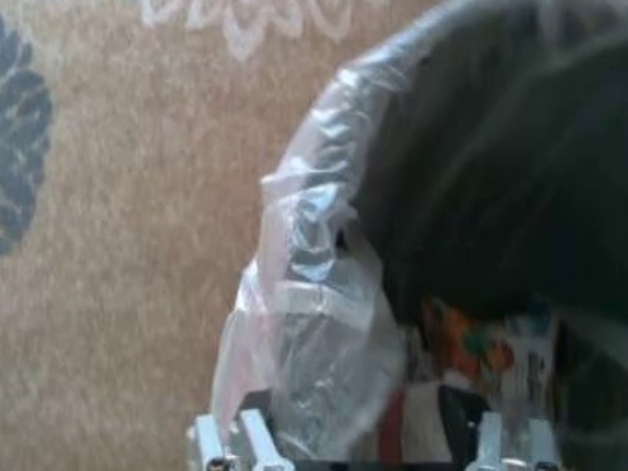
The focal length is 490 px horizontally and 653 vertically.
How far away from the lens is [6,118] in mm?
525

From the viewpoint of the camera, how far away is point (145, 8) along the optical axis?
564 millimetres

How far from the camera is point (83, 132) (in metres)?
0.511

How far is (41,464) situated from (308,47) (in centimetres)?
39.6

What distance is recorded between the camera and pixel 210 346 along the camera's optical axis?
1.475 ft

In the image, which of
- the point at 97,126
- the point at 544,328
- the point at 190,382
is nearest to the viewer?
the point at 544,328

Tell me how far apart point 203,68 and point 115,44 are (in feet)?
0.326

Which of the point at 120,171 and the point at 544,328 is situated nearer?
the point at 544,328

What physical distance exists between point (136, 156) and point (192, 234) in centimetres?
8.8

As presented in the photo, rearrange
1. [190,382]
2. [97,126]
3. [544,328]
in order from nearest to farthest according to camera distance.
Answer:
1. [544,328]
2. [190,382]
3. [97,126]

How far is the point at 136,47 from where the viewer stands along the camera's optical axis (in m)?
0.544

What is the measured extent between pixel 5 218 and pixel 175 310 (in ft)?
0.610

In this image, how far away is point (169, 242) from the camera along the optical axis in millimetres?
475

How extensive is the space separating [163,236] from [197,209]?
1.44 inches

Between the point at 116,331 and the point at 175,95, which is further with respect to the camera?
the point at 175,95

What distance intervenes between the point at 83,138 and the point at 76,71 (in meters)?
0.064

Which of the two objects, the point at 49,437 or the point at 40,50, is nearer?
the point at 49,437

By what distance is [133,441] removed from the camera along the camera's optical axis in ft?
1.421

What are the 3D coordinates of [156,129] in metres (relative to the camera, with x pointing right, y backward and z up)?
(-0.160, -0.511, 0.082)

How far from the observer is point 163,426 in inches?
17.14

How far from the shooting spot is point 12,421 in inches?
17.25

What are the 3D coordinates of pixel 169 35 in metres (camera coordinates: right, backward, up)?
(-0.158, -0.550, 0.165)

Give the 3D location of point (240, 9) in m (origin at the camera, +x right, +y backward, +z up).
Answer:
(-0.083, -0.567, 0.193)
